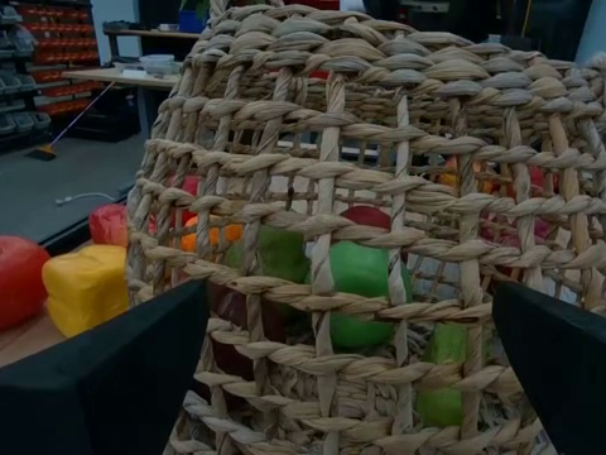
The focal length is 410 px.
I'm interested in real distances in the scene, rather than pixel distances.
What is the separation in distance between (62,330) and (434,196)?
0.336 meters

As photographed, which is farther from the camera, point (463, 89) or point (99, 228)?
point (99, 228)

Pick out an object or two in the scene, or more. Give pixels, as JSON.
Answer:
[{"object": "basket wall", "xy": [421, 240]}]

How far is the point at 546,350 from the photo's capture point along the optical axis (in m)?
0.085

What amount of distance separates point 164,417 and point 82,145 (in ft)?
14.941

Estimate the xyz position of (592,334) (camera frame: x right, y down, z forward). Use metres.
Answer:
(0.054, 0.020, 0.072)

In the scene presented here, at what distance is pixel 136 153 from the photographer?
3887 mm

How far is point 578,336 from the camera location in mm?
75

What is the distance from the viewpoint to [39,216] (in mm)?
2672

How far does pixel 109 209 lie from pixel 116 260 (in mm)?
134

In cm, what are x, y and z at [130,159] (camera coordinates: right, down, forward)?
(-154.2, -60.6, 373.8)

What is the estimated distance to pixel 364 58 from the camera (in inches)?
5.28

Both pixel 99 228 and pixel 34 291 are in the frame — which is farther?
pixel 99 228

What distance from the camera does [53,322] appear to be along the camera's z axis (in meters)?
0.358

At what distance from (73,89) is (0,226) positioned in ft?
6.439

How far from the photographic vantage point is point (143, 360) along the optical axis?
74 mm

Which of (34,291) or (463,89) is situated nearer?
(463,89)

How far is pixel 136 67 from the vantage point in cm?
300.5
